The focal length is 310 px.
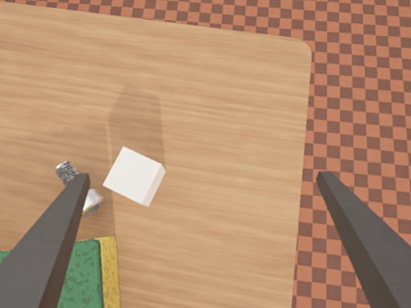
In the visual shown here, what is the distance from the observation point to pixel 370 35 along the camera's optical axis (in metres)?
0.237

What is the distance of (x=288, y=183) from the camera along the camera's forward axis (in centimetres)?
21.0

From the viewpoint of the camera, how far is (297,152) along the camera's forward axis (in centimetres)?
21.5

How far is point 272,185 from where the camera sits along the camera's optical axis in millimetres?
210

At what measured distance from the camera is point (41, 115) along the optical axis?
21.8 centimetres

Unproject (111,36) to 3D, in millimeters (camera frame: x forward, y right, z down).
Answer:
(233, -74, -92)

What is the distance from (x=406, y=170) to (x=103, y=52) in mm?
232

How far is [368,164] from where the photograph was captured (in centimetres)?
21.5

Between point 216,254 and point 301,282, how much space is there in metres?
0.055

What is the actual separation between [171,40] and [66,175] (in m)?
0.127

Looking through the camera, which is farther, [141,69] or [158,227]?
[141,69]

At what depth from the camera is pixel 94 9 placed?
239mm

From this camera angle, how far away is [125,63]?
0.748 ft

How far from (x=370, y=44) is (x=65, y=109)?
0.765 feet

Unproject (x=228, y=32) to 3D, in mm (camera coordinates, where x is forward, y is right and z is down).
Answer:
(235, 17, -94)
